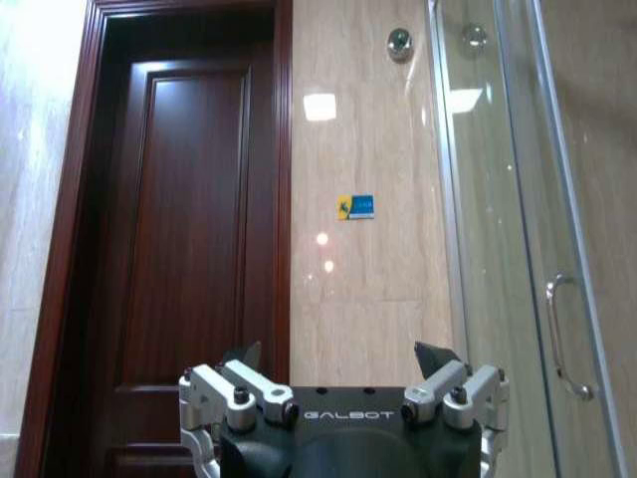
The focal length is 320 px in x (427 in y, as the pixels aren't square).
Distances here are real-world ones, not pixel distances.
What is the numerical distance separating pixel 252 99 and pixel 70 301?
2.751 ft

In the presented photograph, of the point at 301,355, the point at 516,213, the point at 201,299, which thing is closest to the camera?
the point at 516,213

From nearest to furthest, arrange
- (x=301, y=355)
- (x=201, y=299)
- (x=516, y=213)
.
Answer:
(x=516, y=213) < (x=301, y=355) < (x=201, y=299)

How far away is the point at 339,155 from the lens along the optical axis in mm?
1128

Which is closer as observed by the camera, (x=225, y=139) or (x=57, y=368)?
(x=57, y=368)

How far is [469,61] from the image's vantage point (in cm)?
99.0

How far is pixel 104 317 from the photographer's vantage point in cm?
114.6

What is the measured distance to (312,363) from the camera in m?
1.000

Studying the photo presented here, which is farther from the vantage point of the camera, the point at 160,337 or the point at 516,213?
the point at 160,337

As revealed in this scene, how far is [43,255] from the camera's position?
3.609 ft

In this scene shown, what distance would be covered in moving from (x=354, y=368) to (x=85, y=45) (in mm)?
1351

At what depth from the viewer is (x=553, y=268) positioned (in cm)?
62.6

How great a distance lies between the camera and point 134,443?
3.468ft

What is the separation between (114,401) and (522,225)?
1.281 m

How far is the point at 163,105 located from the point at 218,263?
0.565 m

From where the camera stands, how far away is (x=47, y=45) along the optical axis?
4.149 ft

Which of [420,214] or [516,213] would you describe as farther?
[420,214]

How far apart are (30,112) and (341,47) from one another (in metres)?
1.193

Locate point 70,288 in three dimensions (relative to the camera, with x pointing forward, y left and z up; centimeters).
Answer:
(107.0, 84.3, -11.5)

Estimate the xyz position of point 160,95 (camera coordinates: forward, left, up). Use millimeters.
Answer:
(1314, 659, 454)

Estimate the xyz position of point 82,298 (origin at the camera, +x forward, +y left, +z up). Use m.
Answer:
(1.116, 0.837, -0.146)

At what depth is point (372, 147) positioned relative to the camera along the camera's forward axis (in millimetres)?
1132

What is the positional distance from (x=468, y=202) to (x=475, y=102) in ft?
0.733
